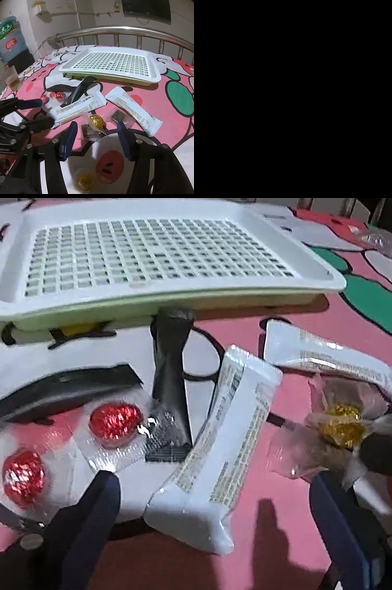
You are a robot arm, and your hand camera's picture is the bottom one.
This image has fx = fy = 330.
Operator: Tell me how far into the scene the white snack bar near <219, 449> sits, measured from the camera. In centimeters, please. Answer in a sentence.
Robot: The white snack bar near <219, 449> has a depth from the camera of 17.0cm.
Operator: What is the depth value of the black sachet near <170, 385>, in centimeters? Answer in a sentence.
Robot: In camera coordinates, the black sachet near <170, 385> has a depth of 19.1cm.
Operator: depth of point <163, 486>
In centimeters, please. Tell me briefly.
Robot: The camera is separated from point <163, 486> by 15.0cm.
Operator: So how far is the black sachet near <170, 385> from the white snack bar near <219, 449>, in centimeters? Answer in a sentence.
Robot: In the real scene, the black sachet near <170, 385> and the white snack bar near <219, 449> are separated by 4.8cm, point to point.
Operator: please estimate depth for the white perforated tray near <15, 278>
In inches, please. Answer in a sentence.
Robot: The camera sees the white perforated tray near <15, 278> at a depth of 9.7in.
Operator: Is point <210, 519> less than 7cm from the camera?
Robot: no
